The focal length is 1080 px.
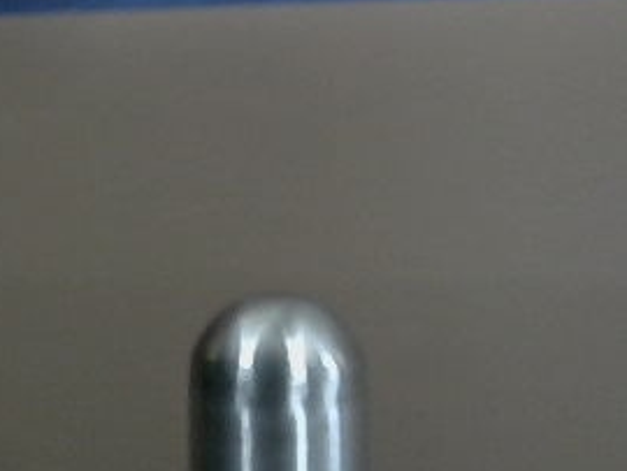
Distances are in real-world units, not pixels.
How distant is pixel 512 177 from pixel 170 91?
9.9cm

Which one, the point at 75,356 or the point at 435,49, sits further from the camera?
the point at 75,356

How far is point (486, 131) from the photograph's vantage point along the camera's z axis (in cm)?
30.4

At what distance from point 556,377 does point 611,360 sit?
0.051ft

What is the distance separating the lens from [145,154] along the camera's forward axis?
1.022ft

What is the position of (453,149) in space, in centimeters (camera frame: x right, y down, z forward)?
(3.9, -2.4, 30.5)

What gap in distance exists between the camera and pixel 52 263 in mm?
318

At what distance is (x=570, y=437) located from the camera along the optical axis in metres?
0.315

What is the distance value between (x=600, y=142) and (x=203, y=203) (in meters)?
0.111

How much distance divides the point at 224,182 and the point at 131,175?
0.028 meters

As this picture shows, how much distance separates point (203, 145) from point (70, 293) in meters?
0.060

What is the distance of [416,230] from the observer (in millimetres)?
309

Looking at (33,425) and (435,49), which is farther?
(33,425)

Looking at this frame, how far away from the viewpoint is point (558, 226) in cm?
30.6

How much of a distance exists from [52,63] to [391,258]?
0.373 ft

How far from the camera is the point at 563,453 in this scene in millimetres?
315

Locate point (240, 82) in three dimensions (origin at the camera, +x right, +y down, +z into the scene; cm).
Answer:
(-2.1, -4.4, 30.6)

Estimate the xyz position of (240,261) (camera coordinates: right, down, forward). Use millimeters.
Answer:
(-21, 7, 314)

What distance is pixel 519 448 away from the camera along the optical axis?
12.45 inches

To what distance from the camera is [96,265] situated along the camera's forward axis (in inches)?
12.49
